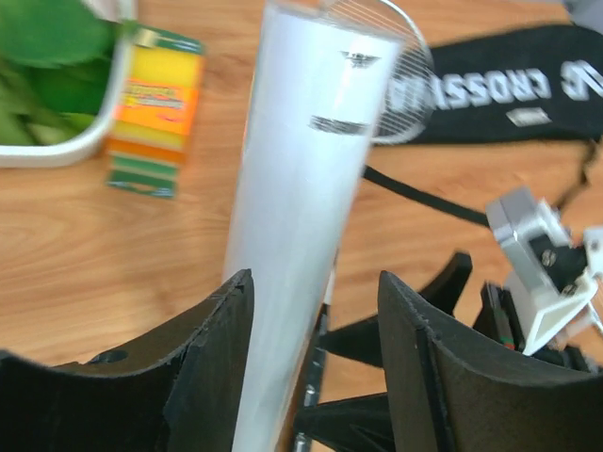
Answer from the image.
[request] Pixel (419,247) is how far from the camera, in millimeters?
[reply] ~522 mm
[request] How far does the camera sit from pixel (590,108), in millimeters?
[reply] ~672 mm
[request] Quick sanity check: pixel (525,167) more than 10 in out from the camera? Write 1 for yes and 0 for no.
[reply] 1
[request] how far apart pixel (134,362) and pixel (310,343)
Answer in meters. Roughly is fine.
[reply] ~0.38 m
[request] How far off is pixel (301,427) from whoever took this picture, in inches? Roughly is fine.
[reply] ~9 in
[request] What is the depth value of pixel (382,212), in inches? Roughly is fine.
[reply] ~21 in
